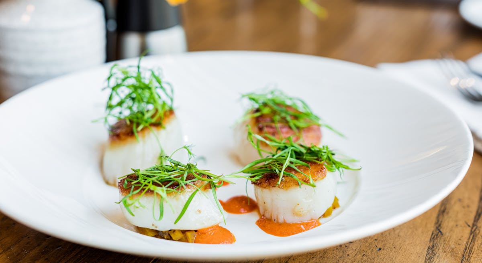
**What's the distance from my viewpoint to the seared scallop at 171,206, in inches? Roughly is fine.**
12

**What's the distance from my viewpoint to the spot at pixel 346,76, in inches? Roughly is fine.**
18

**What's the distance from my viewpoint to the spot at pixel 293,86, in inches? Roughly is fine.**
18

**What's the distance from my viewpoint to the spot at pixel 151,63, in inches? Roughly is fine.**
18

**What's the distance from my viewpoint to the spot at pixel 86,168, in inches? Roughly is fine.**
15

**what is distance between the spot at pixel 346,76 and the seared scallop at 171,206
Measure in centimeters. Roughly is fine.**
18

